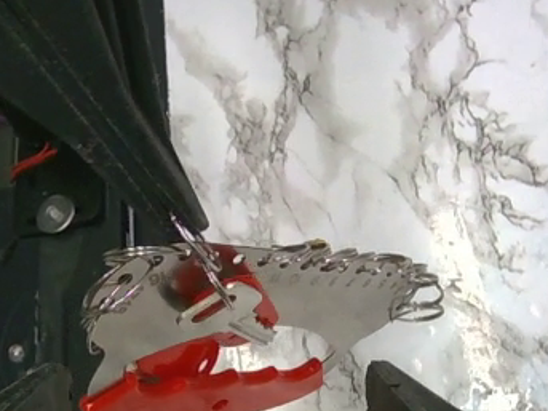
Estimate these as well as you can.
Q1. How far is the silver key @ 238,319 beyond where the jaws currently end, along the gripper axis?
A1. 2.8 centimetres

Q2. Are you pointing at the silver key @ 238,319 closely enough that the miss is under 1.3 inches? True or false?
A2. True

